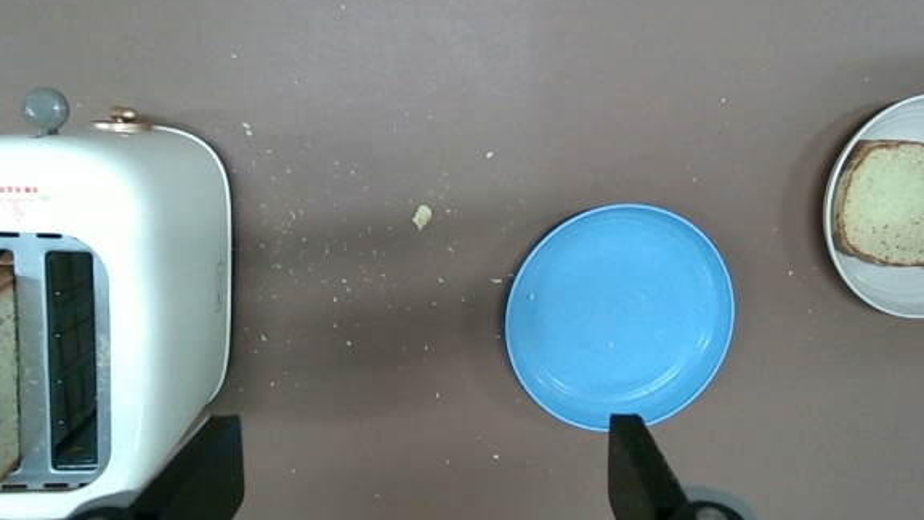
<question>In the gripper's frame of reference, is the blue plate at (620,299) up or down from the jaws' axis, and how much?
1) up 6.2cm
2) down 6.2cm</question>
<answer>2)</answer>
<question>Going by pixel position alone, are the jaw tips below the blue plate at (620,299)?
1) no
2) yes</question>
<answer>2)</answer>
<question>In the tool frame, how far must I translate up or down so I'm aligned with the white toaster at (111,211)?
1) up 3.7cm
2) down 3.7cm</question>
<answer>1)</answer>
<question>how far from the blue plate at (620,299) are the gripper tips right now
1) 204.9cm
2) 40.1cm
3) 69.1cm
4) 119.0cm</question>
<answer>2)</answer>
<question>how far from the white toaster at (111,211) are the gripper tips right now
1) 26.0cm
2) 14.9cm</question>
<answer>1)</answer>
